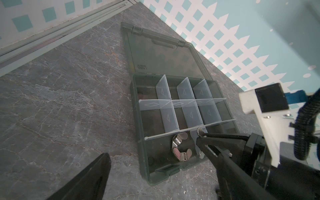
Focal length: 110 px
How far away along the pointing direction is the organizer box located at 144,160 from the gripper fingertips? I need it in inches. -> 2.3 inches
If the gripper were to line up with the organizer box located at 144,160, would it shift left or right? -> left
